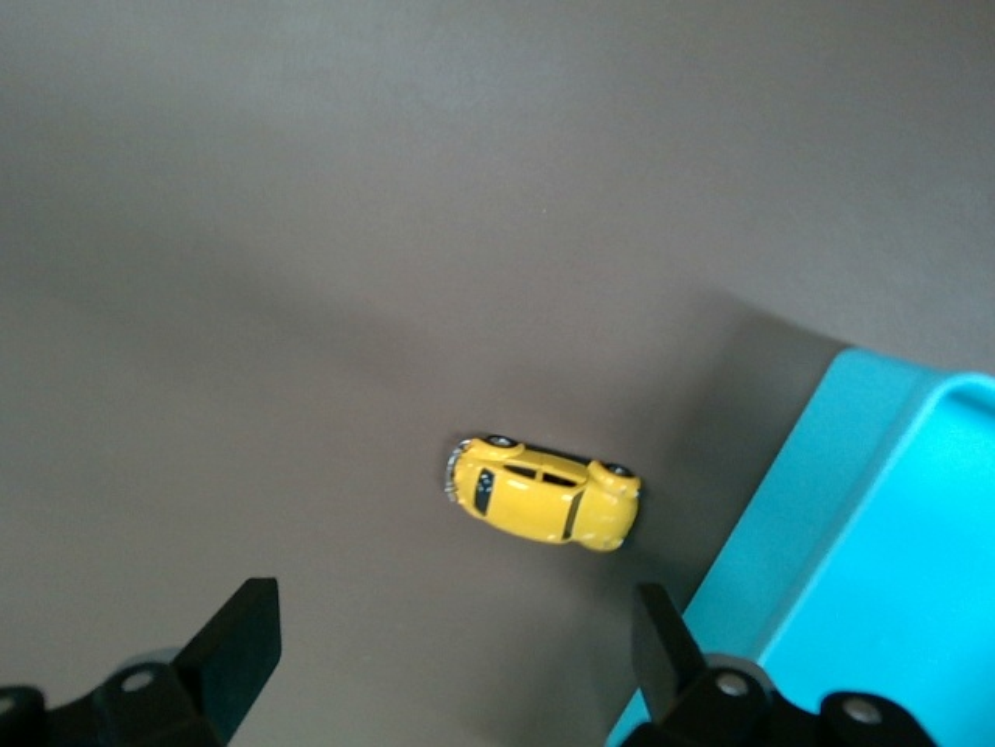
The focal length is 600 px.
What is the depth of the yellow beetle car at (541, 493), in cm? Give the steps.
Actual size ≈ 4.9 cm
Edges: (530, 538), (552, 452)
Size in the image = √((552 - 530)² + (538 - 452)²) = 89 px
Depth = focal length × actual size / size in the image = 600 × 4.9 / 89 = 33.0 cm
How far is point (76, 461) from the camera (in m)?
0.39
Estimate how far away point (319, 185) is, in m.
0.33
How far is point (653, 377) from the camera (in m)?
0.34
